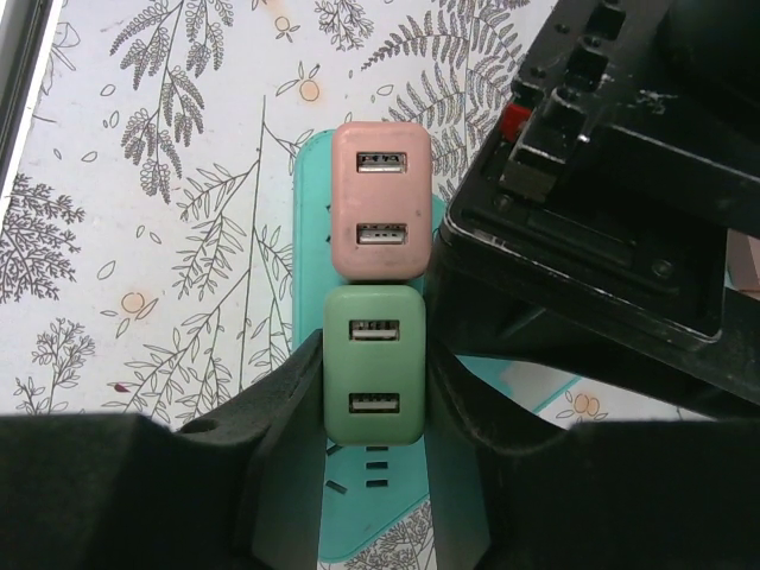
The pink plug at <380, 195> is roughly 2.5 centimetres across.
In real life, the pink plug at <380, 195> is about 3.9 centimetres long.
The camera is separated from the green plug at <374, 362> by 11.5 centimetres.
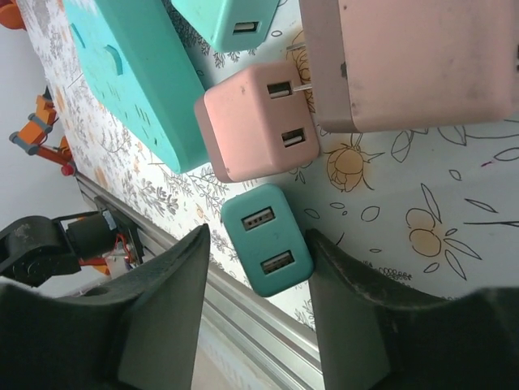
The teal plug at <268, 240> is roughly 2.7 centimetres across.
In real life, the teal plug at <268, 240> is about 4.3 centimetres long.
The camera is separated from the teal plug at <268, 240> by 12.9 centimetres.
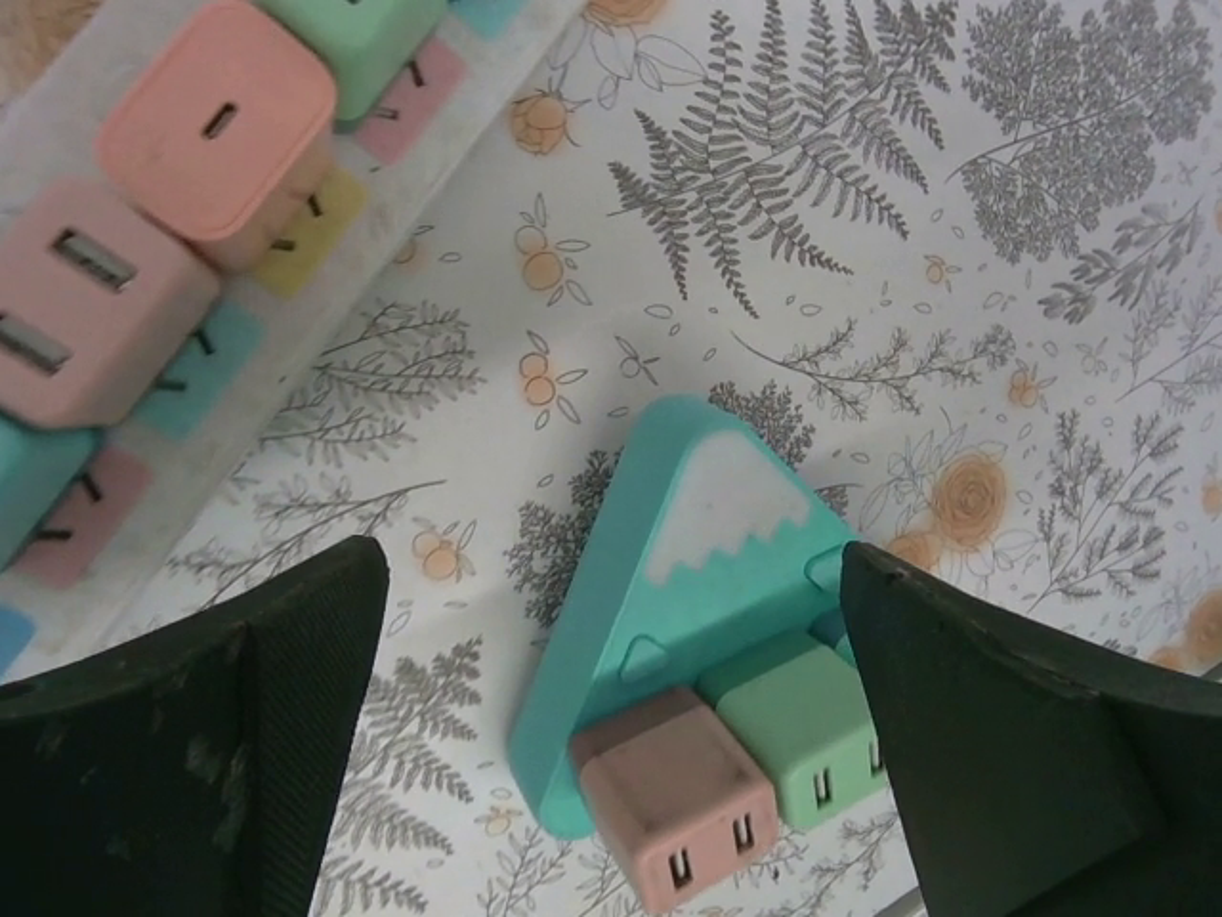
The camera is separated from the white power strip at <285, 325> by 18.1 centimetres.
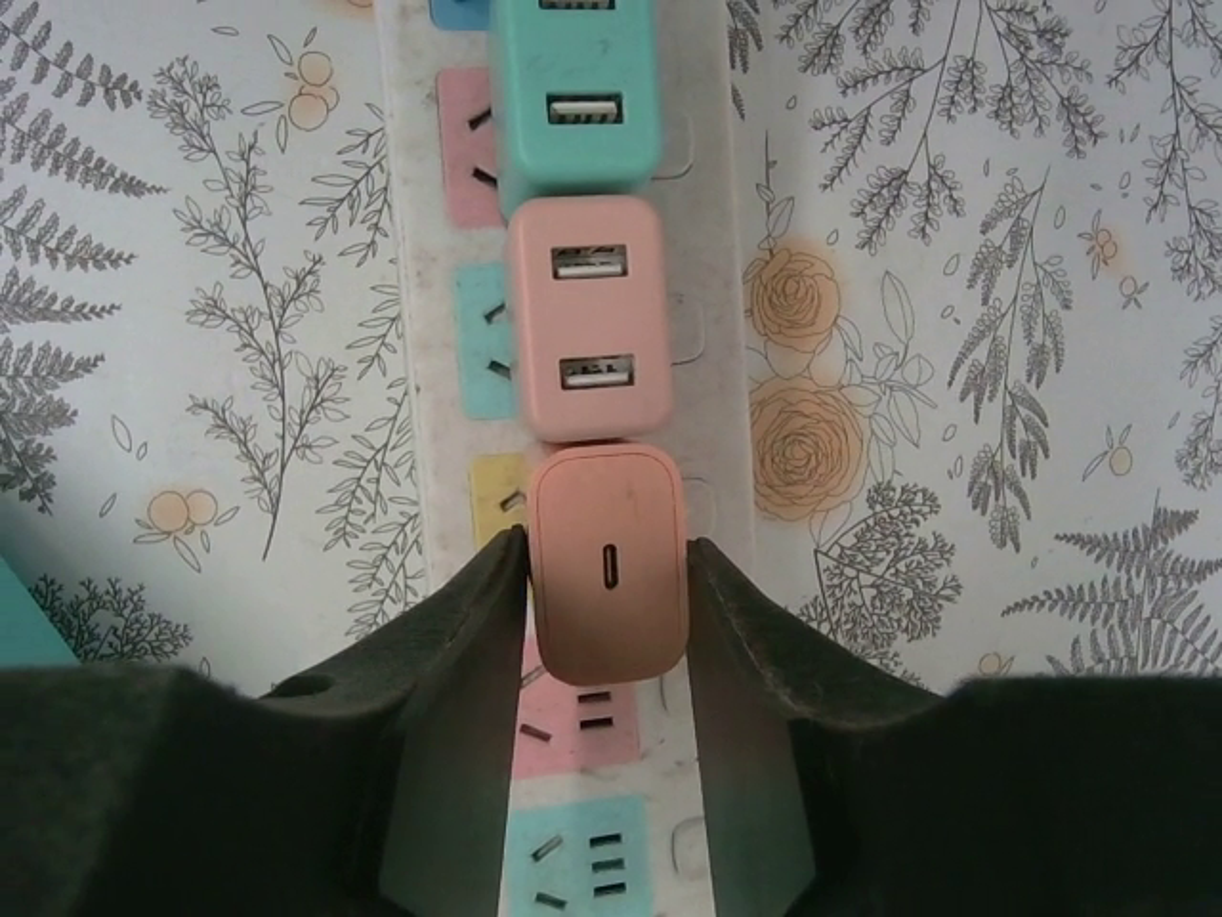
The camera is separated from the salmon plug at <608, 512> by 13.0 centimetres.
